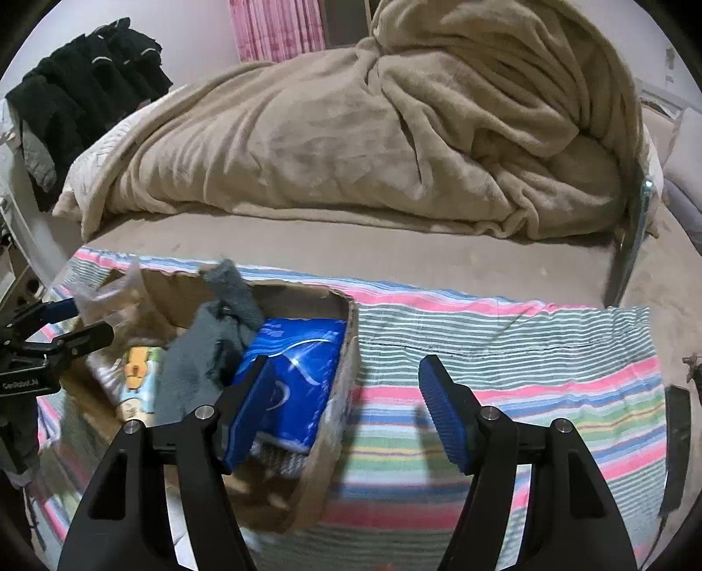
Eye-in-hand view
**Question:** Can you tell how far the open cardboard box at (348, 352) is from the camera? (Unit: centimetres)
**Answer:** 12 centimetres

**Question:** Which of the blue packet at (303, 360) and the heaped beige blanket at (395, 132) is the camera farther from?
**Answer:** the heaped beige blanket

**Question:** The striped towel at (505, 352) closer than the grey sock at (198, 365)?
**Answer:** no

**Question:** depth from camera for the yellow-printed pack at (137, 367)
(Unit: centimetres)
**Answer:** 15 centimetres

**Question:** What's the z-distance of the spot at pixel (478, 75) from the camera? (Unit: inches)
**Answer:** 8 inches

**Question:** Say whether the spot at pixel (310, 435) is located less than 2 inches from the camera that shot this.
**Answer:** no

